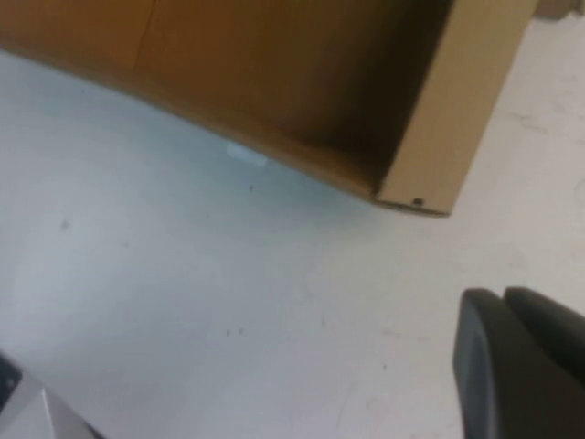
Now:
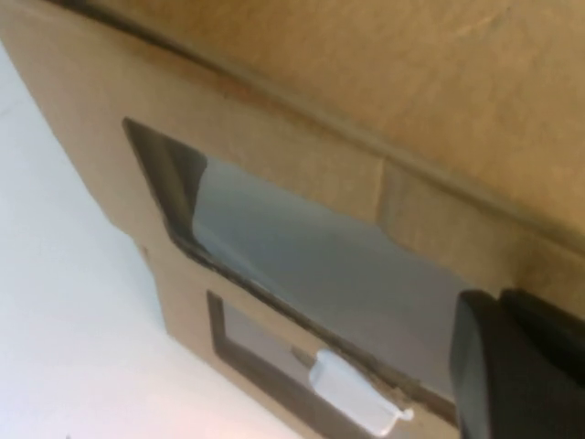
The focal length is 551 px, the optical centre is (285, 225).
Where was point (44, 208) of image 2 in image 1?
out of view
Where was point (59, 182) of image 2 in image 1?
out of view
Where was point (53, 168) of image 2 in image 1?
out of view
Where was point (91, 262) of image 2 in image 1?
out of view
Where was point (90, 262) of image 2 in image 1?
out of view
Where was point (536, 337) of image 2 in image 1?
on the gripper
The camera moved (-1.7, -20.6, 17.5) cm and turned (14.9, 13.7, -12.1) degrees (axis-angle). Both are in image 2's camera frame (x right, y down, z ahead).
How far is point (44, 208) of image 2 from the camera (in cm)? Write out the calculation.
Same point in image 1: out of view, so can't triangulate
Depth ≈ 50.0 cm
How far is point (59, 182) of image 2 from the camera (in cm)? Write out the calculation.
Same point in image 1: out of view, so can't triangulate
Depth ≈ 51.7 cm
